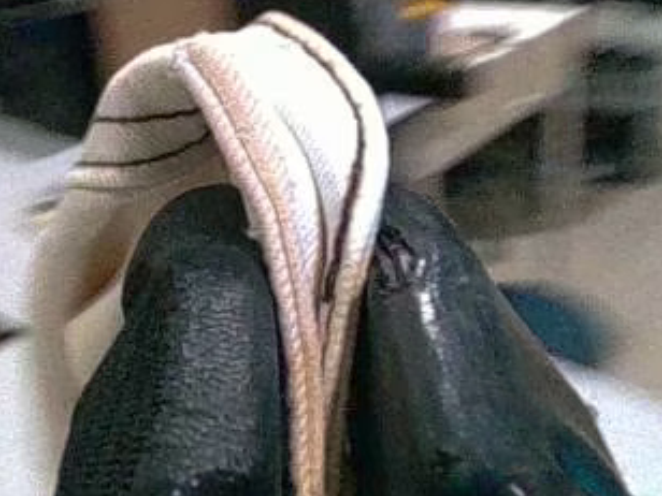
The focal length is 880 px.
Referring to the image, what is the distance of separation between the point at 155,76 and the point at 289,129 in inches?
0.88

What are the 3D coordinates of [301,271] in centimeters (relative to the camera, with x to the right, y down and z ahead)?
(-0.2, 0.2, 7.0)

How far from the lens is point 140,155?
0.098m

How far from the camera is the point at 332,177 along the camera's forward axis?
0.250 ft

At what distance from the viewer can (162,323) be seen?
2.46 inches

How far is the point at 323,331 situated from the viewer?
7.0 centimetres

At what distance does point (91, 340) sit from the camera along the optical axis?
0.358 ft

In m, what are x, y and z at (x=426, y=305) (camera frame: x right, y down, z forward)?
(0.007, 0.004, 0.065)

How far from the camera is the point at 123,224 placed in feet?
0.334

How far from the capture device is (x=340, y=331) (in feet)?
0.227

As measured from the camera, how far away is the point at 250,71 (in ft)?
0.270

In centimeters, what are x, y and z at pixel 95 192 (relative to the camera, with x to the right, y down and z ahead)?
(-2.8, -0.7, 10.2)

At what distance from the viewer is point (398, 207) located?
76mm
